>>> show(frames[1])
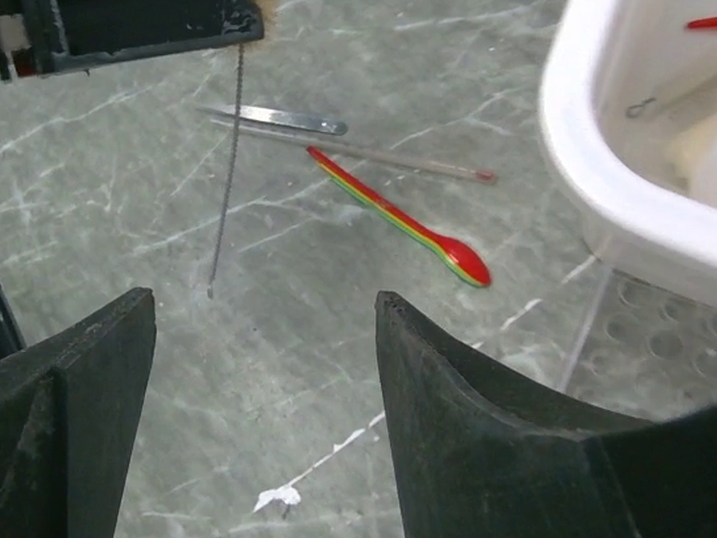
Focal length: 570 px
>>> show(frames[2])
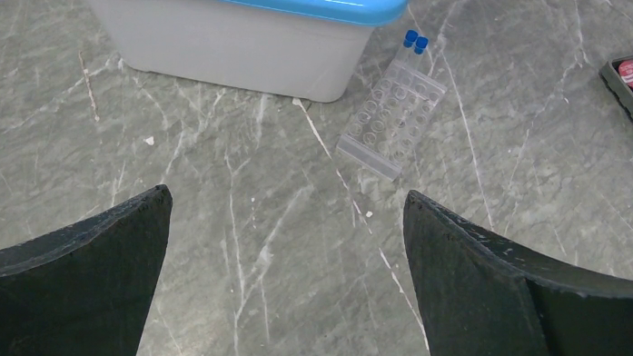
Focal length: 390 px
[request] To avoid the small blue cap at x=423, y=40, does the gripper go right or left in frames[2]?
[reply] left
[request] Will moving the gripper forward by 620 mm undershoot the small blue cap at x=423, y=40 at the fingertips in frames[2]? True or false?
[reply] false
